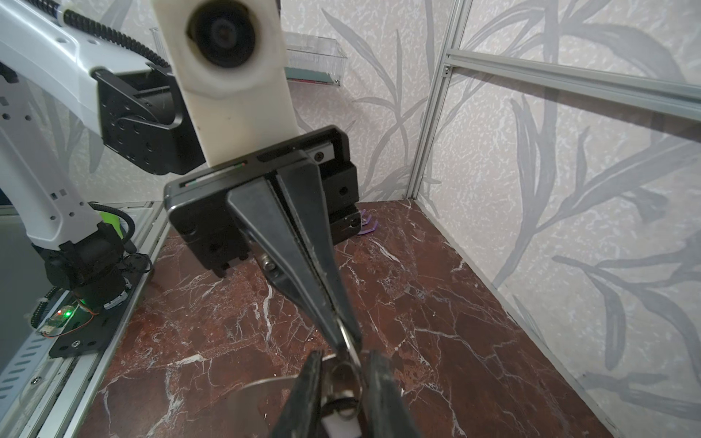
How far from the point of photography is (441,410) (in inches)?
14.22

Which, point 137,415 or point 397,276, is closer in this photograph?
point 137,415

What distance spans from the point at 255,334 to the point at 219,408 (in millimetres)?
105

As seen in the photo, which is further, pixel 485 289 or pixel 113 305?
pixel 485 289

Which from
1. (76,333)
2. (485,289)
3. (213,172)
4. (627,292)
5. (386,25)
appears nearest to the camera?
(213,172)

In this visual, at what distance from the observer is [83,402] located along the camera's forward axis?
33.2 cm

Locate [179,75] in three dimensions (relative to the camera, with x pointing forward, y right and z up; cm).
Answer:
(8.0, -5.3, 4.4)

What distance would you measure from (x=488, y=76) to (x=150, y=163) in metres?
0.659

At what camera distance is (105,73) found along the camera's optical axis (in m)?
0.185

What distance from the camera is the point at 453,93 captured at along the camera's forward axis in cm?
66.7

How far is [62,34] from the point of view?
0.192m

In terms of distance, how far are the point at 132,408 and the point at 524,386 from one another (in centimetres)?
57.9

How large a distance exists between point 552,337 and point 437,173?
0.460 m

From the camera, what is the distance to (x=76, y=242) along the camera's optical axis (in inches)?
13.77

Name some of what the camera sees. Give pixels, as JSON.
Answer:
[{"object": "keyring", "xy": [342, 380]}]

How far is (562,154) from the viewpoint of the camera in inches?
16.97

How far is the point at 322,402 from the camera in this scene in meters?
0.081

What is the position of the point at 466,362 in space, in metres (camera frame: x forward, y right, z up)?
(0.418, 0.211, -0.225)
